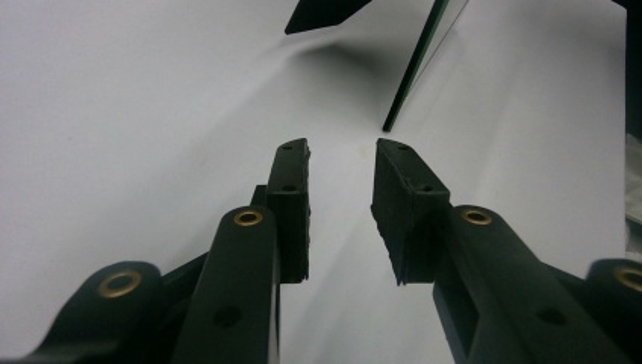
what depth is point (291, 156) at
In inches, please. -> 3.9 in.
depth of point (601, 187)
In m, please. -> 0.227 m.
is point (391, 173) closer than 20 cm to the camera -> Yes.
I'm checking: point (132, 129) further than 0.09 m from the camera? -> Yes.
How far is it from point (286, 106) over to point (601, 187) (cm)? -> 22.3 cm.
